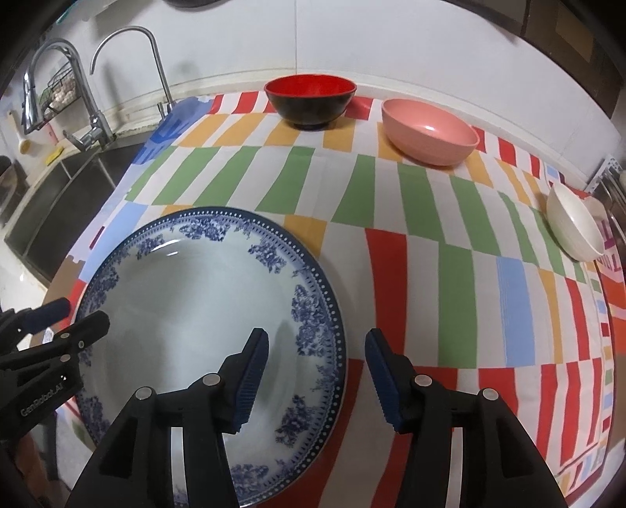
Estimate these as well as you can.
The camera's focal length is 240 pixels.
<question>What's the distance to the colourful striped cloth near x=449, y=273 from the camera position (cm)? Number only.</question>
<answer>16.9</answer>
<question>What's the distance to the large blue-and-white patterned plate near x=195, y=296 from the camera position (cm)? Number only.</question>
<answer>15.1</answer>
<question>What's the distance to the red-and-black bowl near x=310, y=99 from the camera position (cm)? Number only.</question>
<answer>20.8</answer>
<question>What's the distance to point x=173, y=308 from the camera position (cm)? Number only.</question>
<answer>14.4</answer>
